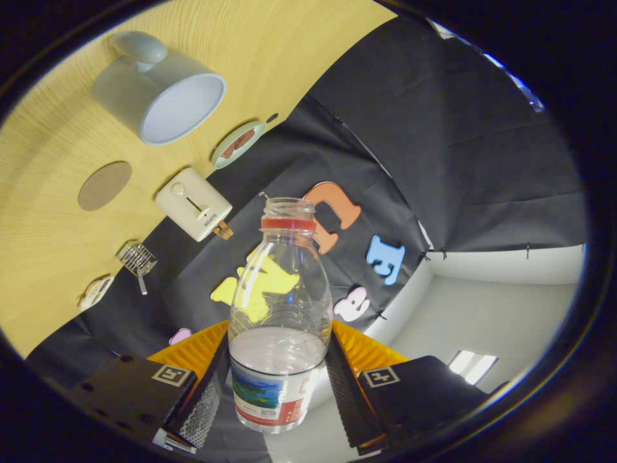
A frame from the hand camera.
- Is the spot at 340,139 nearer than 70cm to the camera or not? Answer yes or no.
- no
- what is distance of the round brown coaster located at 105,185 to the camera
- 16.2cm
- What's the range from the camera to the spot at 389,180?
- 115.7cm
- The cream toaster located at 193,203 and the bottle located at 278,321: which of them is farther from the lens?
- the cream toaster
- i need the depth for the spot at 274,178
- 84.4cm
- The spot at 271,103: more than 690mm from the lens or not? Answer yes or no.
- no
